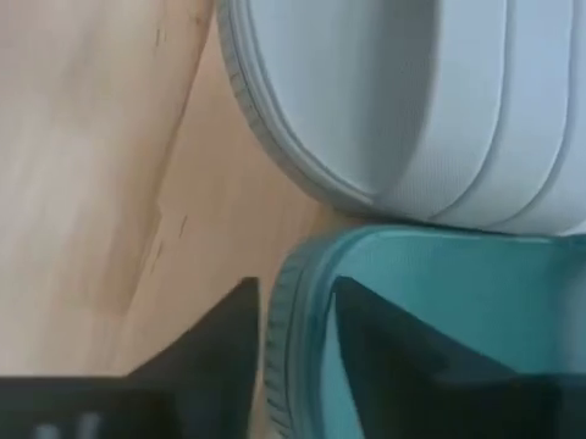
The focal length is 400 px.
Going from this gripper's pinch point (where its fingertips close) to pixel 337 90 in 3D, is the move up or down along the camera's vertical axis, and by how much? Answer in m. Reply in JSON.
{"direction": "up", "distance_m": 0.057}

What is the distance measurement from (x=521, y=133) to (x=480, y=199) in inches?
0.89

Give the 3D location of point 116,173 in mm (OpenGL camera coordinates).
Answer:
(-114, 30, -245)

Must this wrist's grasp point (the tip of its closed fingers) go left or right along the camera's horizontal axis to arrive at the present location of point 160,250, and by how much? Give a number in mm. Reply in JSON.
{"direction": "left", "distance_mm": 91}

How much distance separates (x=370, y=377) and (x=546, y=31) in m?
0.118

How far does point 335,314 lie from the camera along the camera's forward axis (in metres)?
0.101

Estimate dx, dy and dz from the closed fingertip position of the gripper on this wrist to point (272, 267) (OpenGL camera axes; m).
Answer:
(-0.018, -0.017, -0.188)

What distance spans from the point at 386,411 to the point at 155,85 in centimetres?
25.2

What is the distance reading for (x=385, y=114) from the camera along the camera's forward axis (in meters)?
0.121

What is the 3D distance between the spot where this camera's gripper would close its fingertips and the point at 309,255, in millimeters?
10

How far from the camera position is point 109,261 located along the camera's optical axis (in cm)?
23.9

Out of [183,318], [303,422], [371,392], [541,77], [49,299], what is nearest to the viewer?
[371,392]

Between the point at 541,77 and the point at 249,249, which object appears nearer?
the point at 541,77

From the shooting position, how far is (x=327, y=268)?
107mm

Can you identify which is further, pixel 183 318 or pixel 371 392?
pixel 183 318

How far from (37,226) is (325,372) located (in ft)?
0.664

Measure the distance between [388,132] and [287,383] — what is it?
0.254 feet

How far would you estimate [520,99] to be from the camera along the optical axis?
4.80 inches

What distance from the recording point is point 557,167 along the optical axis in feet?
0.430

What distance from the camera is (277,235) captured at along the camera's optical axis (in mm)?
300

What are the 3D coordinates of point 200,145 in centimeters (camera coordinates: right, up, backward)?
(-6.6, 5.2, -27.4)

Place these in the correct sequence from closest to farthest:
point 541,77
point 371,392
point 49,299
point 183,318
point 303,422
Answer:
point 371,392
point 303,422
point 541,77
point 49,299
point 183,318

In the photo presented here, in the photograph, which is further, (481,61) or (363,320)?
(481,61)

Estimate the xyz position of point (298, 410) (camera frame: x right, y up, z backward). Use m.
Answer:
(0.001, -0.049, -0.099)

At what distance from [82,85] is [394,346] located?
0.250m

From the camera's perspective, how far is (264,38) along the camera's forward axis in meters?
0.102

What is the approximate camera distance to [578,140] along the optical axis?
0.132 m
